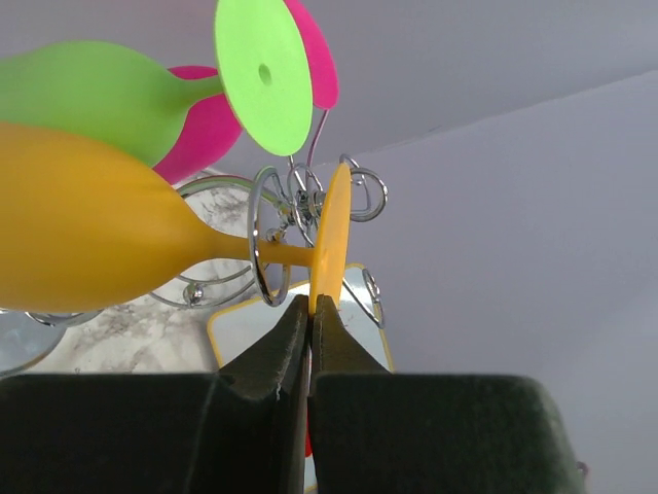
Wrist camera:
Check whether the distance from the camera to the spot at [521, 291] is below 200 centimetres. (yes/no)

Yes.

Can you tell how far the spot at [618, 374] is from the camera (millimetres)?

694 millimetres.

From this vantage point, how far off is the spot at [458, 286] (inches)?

30.9 inches.

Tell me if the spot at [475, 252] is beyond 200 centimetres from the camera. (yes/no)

No.

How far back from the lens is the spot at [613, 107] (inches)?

28.1 inches.

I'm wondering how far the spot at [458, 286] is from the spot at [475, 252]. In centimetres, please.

7.4 centimetres.

